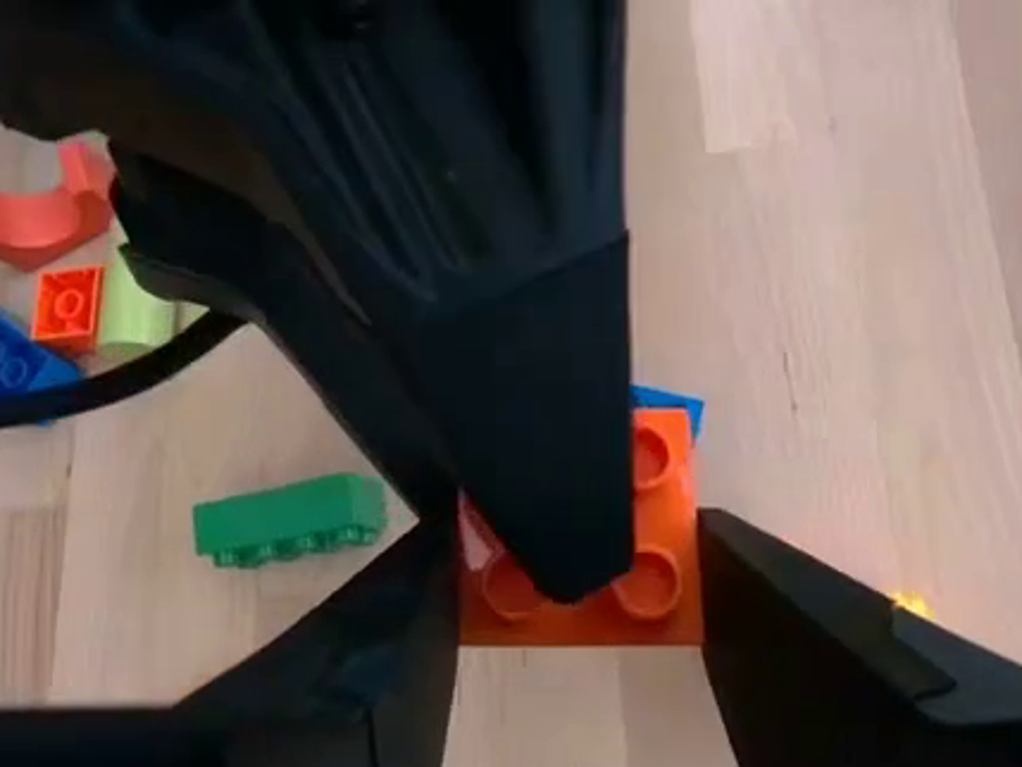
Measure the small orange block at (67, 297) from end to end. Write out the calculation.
True size ≈ 3.6 cm
Endpoints: (62, 350), (70, 269)
Size in pixels = sqrt((70 - 62)^2 + (350 - 269)^2) = 81 px
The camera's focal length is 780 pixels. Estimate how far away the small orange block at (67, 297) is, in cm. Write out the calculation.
Distance = focal length * true size / size in pixels = 780 * 3.6 / 81 = 34.7 cm
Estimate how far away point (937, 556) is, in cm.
25.0
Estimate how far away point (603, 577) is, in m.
0.088
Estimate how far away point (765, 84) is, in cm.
30.1
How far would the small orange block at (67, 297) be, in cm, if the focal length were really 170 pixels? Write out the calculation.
Distance = focal length * true size / size in pixels = 170 * 3.6 / 81 = 7.6 cm
